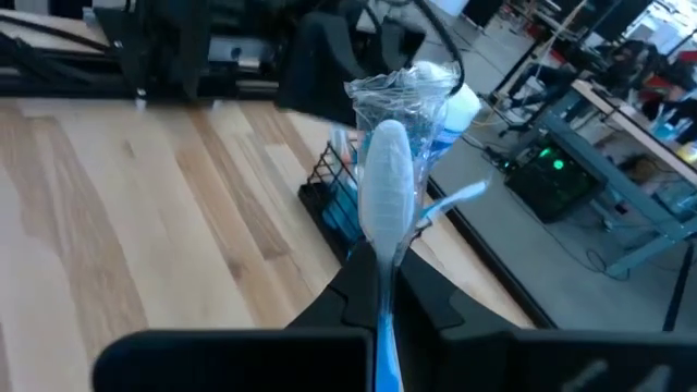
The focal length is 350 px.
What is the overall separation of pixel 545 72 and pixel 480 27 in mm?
2630

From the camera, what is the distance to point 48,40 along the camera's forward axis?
1.522ft

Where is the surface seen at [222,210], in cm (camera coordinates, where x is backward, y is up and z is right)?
(-42.8, -1.6, -15.3)

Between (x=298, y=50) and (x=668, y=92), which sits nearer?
(x=298, y=50)

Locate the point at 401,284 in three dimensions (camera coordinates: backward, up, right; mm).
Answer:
(-81, -20, 12)

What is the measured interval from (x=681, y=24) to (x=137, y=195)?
13.745 ft

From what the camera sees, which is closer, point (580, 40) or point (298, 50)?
point (298, 50)

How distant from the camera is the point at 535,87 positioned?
11.569 ft

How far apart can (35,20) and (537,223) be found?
3.04 m

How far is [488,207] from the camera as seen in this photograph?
257.7 cm

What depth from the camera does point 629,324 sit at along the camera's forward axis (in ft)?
7.91

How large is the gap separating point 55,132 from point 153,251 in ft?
0.61

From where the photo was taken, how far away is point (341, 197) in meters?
0.46

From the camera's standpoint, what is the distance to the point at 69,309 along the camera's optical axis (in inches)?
11.56

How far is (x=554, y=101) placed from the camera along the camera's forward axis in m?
3.12

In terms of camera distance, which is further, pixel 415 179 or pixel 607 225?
pixel 607 225

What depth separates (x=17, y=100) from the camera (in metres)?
0.40
